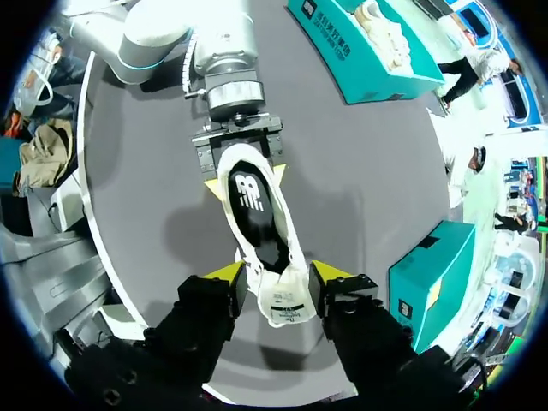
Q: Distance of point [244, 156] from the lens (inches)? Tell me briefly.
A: Point [244, 156] sits 7.6 inches from the camera.
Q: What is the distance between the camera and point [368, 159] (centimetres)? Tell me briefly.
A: From the lens, point [368, 159] is about 34.7 centimetres away.
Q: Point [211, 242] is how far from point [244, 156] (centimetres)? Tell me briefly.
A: Taking depth into account, point [244, 156] and point [211, 242] are 18.4 centimetres apart.
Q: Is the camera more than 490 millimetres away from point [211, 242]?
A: no
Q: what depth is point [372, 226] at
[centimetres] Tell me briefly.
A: The distance between the lens and point [372, 226] is 35.3 centimetres.
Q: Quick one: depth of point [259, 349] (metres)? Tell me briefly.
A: Seen from the camera, point [259, 349] lies at a depth of 0.321 metres.
